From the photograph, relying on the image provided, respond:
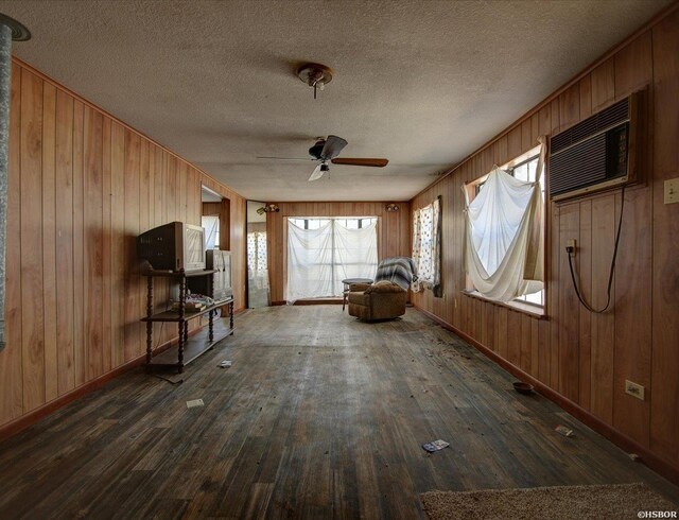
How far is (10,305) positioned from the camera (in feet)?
6.51

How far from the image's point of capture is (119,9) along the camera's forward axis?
1594 mm

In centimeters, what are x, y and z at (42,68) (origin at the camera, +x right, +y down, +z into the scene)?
(-189, -122, 212)

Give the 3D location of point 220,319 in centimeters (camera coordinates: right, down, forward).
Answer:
(-205, 103, 570)

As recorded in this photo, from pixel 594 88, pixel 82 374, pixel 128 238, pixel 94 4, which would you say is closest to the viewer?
pixel 94 4

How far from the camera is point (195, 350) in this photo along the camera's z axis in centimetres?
353

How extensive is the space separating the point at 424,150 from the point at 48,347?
3.78 m

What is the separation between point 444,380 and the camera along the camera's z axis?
288 centimetres

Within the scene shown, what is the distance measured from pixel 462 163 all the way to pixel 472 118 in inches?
57.8

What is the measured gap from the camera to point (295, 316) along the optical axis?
5.89 meters

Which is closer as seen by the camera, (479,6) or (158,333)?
(479,6)

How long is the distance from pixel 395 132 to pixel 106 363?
10.8 ft

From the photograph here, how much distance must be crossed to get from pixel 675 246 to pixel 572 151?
0.88m

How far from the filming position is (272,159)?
4059mm

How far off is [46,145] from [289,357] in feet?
8.73

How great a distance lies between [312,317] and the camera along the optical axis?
579 centimetres

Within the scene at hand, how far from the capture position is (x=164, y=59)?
2.00m

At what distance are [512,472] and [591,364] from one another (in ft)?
3.08

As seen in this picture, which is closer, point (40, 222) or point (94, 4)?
point (94, 4)

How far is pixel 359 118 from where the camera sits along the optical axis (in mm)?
2879

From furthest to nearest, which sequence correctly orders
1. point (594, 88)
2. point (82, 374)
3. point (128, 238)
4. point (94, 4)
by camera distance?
point (128, 238) → point (82, 374) → point (594, 88) → point (94, 4)

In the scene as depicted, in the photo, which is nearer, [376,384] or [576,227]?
[576,227]

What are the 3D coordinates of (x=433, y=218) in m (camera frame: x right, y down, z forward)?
(1.53, -0.68, 5.42)
